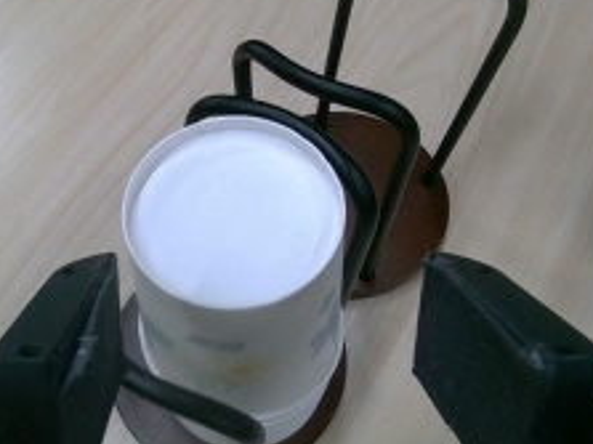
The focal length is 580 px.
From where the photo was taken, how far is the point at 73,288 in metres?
0.086

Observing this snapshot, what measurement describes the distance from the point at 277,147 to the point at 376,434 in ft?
0.517

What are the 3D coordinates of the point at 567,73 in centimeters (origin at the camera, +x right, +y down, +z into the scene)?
(15.5, -8.6, 36.5)

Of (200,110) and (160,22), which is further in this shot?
(160,22)

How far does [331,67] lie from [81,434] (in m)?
0.237

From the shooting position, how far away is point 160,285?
0.425 ft

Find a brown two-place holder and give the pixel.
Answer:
[408,211]

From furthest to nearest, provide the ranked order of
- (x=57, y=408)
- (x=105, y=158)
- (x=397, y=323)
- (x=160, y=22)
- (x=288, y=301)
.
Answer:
(x=160, y=22) > (x=105, y=158) > (x=397, y=323) > (x=288, y=301) > (x=57, y=408)

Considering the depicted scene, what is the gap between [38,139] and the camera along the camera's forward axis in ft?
1.047

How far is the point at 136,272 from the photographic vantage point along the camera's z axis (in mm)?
135

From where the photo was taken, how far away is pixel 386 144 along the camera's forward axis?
0.318 m

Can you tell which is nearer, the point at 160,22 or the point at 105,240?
the point at 105,240

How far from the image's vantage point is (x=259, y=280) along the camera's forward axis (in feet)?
0.434

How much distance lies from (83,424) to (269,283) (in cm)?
6.3

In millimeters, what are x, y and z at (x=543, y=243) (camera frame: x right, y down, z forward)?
(122, 11, 307)

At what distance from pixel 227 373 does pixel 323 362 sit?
4.0 cm

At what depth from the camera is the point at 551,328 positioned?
8.0cm

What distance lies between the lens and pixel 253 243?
0.137 m
